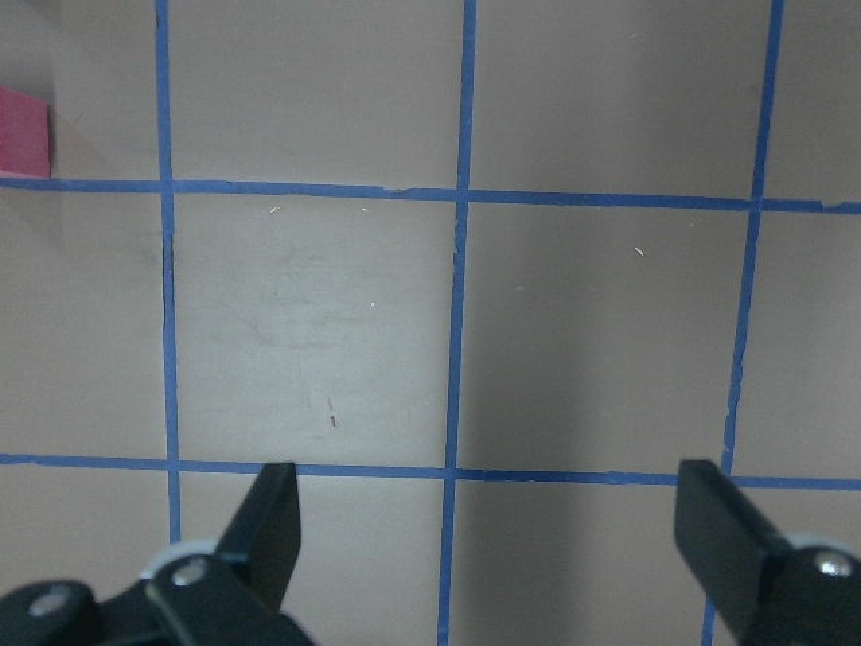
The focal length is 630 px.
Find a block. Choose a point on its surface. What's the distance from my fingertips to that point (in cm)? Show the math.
Where the fingertips would meet: pixel (487, 473), depth ≈ 15.9 cm
Block: pixel (24, 158), depth ≈ 47.7 cm
Ahead = object depth − fingertip depth = 47.7 − 15.9 = 31.8 cm
Right of the fingertips ≈ -32.9 cm
Down from the fingertips ≈ -16.3 cm
Total distance = √(ahead² + right² + down²) = √(31.8² + (-32.9)² + (-16.3)²) = 48.6 cm
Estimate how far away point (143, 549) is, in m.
0.558
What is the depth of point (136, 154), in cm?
50.5
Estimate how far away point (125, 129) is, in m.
0.502
